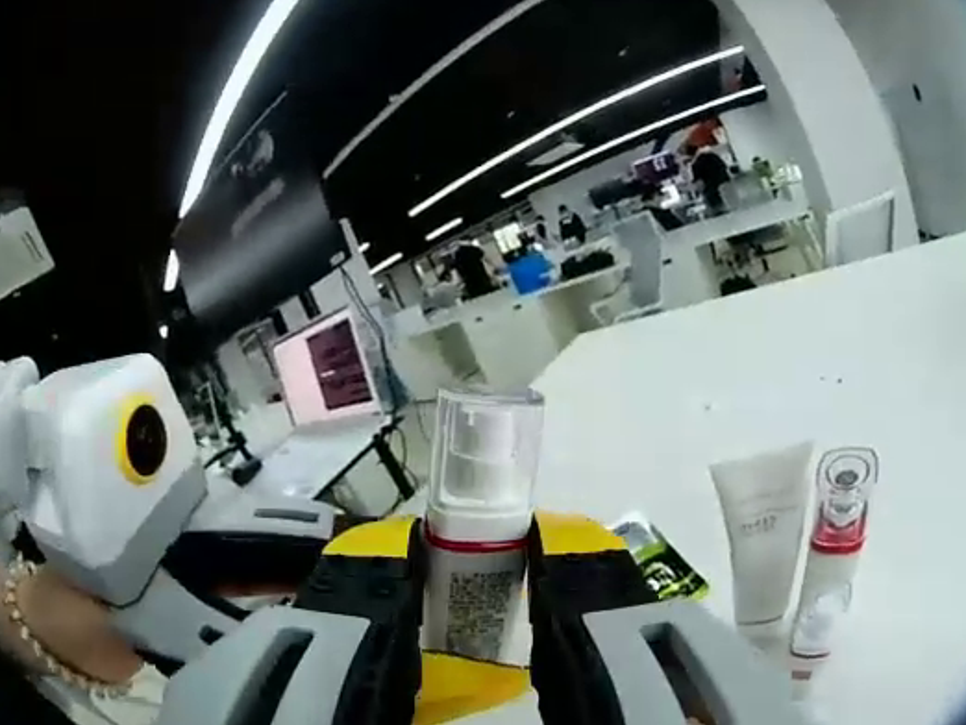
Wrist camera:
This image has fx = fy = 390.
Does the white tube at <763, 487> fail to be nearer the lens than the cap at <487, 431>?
yes
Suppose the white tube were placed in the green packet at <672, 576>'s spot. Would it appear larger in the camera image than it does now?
no
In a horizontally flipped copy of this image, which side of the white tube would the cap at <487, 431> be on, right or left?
right
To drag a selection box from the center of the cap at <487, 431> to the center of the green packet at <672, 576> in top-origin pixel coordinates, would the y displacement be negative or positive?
positive
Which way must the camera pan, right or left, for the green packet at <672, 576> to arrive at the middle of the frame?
right
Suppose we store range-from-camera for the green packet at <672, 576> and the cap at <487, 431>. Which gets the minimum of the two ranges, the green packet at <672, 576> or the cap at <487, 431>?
the cap
